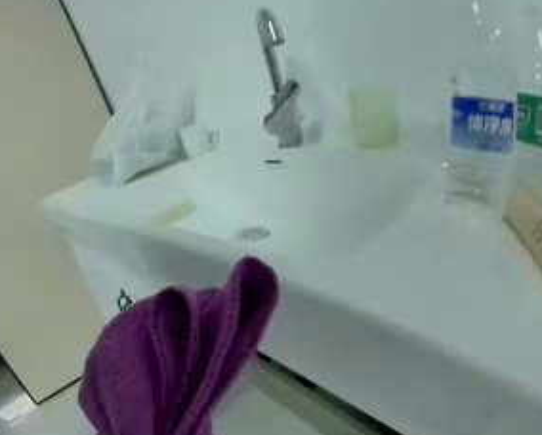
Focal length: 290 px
the green cup at (375,115) to the purple cloth at (163,397) straight line - 55.6 centimetres
the spot at pixel (35,258) rearward offset from the purple cloth at (163,397) - 80.0 centimetres
distance from camera to the faucet at (275,62) - 58.8 centimetres
point-to-point distance the spot at pixel (390,170)–the faucet at (275,62) - 29.5 centimetres
the green cup at (375,115) vs the spot at pixel (317,86) farther - The spot at pixel (317,86)
est. distance the spot at pixel (20,124) to the spot at pixel (35,258) - 55.5 centimetres
